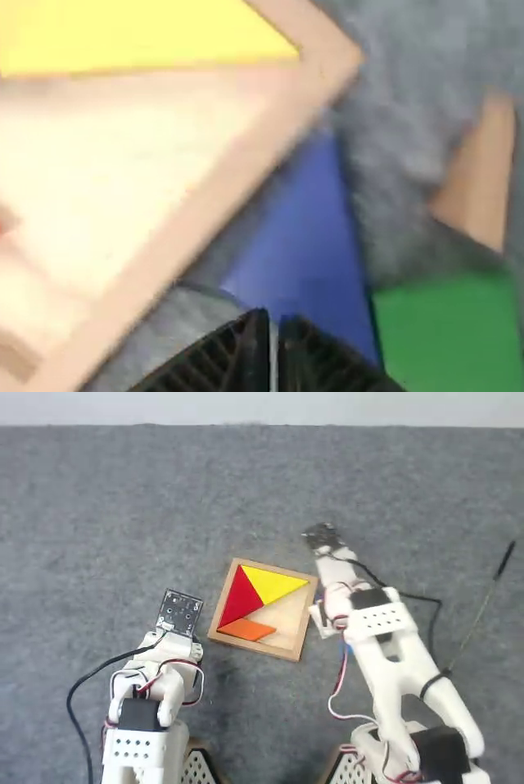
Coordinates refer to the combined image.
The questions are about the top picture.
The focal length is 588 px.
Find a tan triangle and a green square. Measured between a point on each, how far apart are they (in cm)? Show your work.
Tan triangle: pixel (481, 179), depth: about 14.2 cm
Green square: pixel (449, 344), depth: about 15.0 cm
Gap across the image: about 4.2 cm
Depth gap = 15.0 - 14.2 = 0.8 cm
Distance = sqrt(gap across the image^2 + depth gap^2) = sqrt(4.2^2 + 0.8^2) = 4.3 cm
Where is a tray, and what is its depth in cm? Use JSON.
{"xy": [313, 62], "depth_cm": 14.2}
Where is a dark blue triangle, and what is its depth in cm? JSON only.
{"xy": [308, 249], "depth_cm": 14.5}
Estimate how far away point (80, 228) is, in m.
0.146
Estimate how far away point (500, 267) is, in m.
0.156
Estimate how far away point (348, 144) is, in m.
0.150
